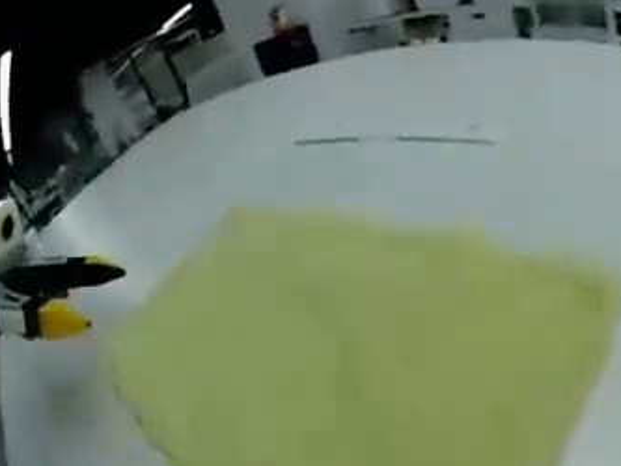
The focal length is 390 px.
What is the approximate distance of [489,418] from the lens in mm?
142

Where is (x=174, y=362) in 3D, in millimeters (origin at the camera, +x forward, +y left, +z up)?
(276, 106, -89)

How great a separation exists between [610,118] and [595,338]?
31.4 centimetres

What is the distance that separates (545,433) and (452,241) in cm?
14.5

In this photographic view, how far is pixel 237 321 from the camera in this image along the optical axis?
277 mm

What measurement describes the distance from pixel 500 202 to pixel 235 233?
9.72 inches

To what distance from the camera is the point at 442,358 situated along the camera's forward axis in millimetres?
177

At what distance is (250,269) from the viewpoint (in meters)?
0.324

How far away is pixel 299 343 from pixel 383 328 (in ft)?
0.174

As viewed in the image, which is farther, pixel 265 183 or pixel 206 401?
pixel 265 183

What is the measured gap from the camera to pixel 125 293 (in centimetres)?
42.4

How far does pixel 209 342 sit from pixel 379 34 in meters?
2.951

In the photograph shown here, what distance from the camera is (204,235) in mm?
431

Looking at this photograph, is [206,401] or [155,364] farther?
[155,364]

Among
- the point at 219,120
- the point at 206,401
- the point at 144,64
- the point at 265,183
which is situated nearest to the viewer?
the point at 206,401

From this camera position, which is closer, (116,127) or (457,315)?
(457,315)

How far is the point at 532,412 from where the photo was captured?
135 mm

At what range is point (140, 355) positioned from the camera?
307 millimetres

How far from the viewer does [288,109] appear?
0.792 meters

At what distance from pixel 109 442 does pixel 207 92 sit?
221.3 centimetres

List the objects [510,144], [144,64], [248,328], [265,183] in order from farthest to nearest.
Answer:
[144,64] → [265,183] → [510,144] → [248,328]

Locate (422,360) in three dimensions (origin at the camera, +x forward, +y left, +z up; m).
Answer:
(0.181, -0.055, -0.063)

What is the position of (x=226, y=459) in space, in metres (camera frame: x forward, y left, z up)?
(0.187, 0.052, -0.117)
